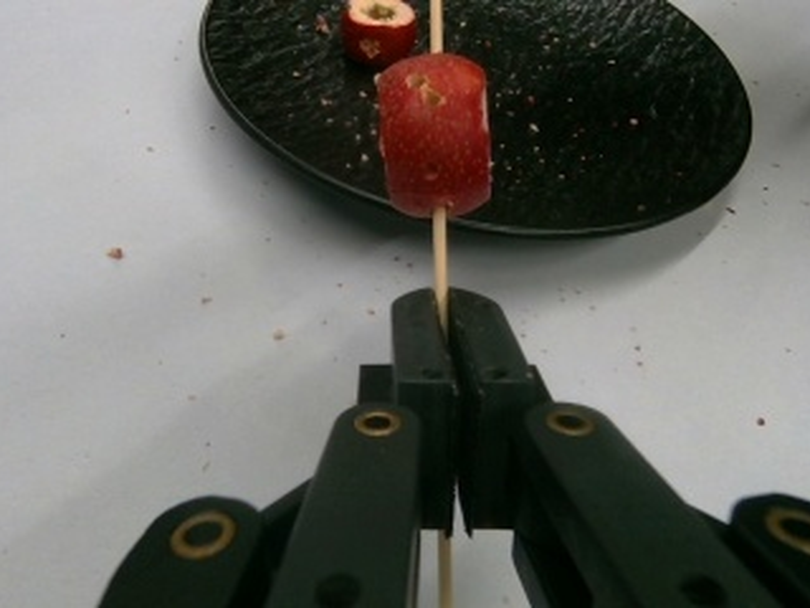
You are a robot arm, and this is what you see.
What would you say the width of the red fruit chunk at pixel <431, 87> is, in millimeters?
Answer: 17 mm
please estimate depth for the black plate
Use millimeters.
Answer: 214 mm
How far is the red fruit chunk at pixel <431, 87> from where the picture was taken, in millimeters?
Answer: 83 mm
